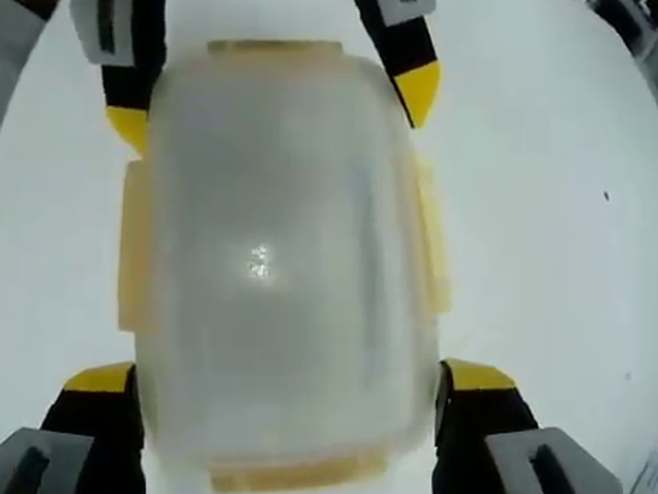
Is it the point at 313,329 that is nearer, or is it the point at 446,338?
the point at 313,329

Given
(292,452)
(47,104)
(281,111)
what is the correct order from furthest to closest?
(47,104)
(281,111)
(292,452)

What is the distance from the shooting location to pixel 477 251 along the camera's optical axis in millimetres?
204

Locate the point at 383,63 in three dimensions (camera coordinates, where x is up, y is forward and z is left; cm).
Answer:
(6.9, 10.7, -2.3)

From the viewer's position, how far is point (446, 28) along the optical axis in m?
0.248

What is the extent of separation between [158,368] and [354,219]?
88 millimetres

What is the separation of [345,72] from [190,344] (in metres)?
0.123

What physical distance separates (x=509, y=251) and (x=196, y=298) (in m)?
0.208

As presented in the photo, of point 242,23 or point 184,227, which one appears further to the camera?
point 242,23

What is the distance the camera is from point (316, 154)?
116 mm

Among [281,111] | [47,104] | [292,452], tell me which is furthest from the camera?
[47,104]

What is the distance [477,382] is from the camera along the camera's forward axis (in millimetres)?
87

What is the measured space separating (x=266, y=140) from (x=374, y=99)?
0.050 metres

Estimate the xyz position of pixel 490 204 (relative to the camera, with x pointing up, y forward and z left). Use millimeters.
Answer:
(28, 213, -119)

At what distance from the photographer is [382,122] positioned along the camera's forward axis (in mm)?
125

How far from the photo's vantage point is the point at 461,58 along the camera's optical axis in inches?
9.48

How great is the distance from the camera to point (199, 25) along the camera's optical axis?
0.196m

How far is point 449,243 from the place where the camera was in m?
0.200

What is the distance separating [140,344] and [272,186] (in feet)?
0.244

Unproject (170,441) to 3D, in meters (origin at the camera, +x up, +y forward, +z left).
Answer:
(-0.071, 0.089, 0.052)

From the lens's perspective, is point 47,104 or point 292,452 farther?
point 47,104

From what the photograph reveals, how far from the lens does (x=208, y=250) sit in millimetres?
105

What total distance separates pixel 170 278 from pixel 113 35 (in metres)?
0.095
